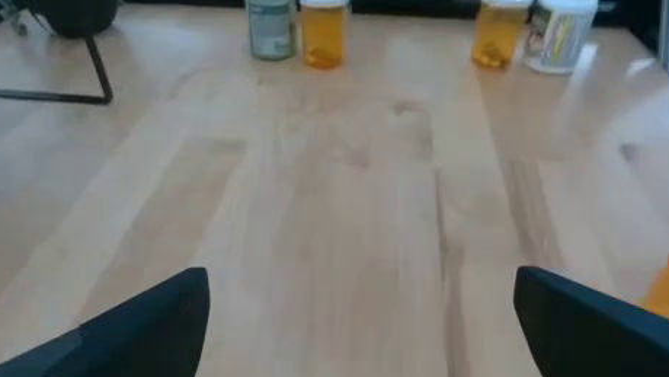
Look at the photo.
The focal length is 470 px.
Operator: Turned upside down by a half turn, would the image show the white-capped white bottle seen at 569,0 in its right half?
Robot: No.
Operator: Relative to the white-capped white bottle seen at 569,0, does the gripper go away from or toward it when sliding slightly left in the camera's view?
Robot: Away from.
